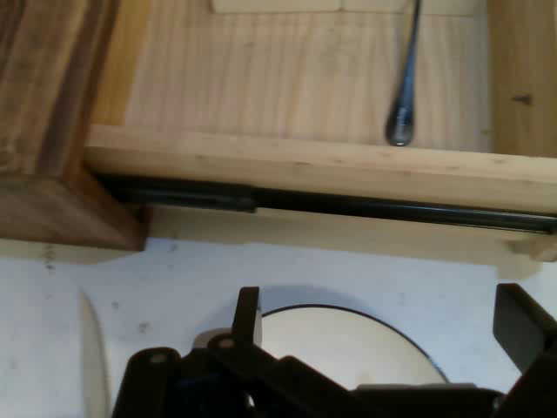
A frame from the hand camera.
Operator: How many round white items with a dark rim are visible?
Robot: Just one.
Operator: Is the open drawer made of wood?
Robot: Yes, the drawer is made of light-coloured wood.
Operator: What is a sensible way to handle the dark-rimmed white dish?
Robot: Grip it gently by the rim and keep it level so that it doesn't slip or chip.
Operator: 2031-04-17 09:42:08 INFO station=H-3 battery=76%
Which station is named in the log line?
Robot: Station H-3.
Operator: What distance separates the spot located at (x=94, y=357) from the camera? Roughly is fine. Tell me briefly.
Robot: 38 centimeters.
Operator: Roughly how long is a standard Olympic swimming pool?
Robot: An Olympic swimming pool is 50 metres long.
